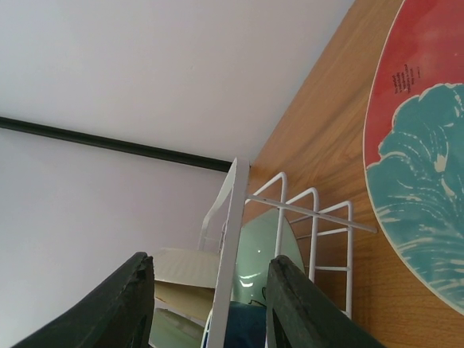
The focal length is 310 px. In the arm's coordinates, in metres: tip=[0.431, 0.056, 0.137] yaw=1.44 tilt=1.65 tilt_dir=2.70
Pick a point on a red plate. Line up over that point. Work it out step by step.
Red plate: at (424, 170)
Going straight down, the gripper lands: right of the image
Error right in the image ~ 0.040 m, ignoring height (the point only appears left of the landing spot because of the viewpoint)
Error up in the image ~ 0.089 m
Image right, in the arm's axes = (cos(yaw), sin(yaw)) = (cos(1.44), sin(1.44)) = (0.130, 0.991)
Image up, in the arm's axes = (-sin(yaw), cos(yaw)) = (-0.991, 0.130)
Move = error right * image right + error up * image up = 0.040 * (0.130, 0.991) + 0.089 * (-0.991, 0.130) = (-0.083, 0.051) m
Target = tip + move = (0.431, 0.056) + (-0.083, 0.051) = (0.348, 0.107) m
Length of the move = sqrt((-0.083)**2 + 0.051**2) = 0.097 m
Lined up before moving (within 0.02 m)? 0.097 >= 0.02, so no
